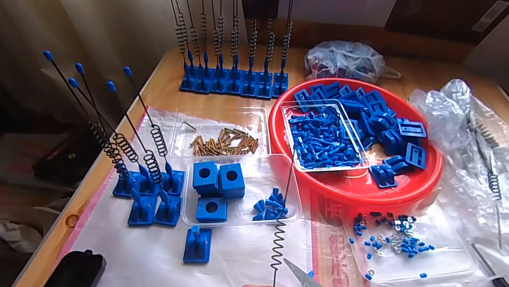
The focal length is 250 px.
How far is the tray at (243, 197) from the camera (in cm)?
39.3
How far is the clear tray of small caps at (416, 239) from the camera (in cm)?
36.2
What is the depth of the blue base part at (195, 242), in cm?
33.0
